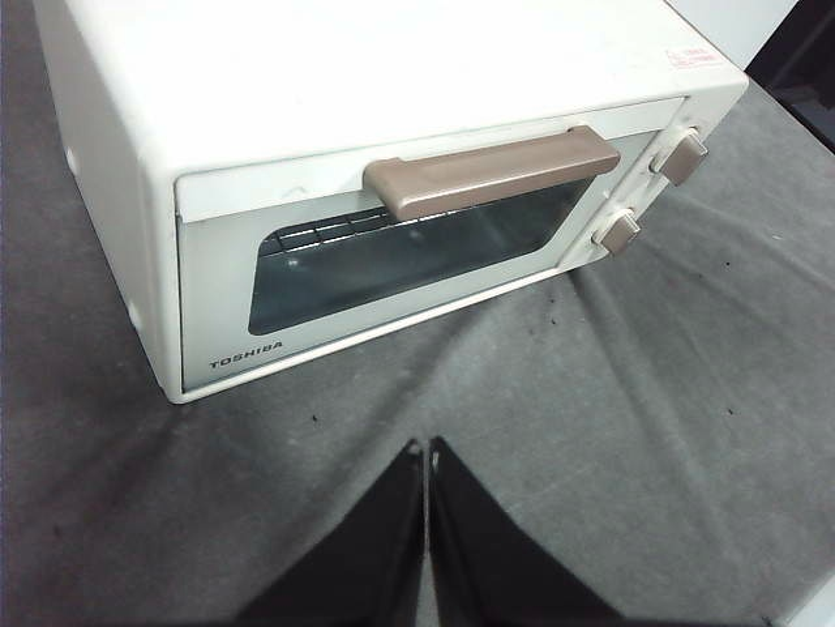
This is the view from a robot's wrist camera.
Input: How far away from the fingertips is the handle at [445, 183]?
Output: 153 mm.
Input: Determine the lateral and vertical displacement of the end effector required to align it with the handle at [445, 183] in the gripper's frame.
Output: Right by 7 mm, up by 35 mm.
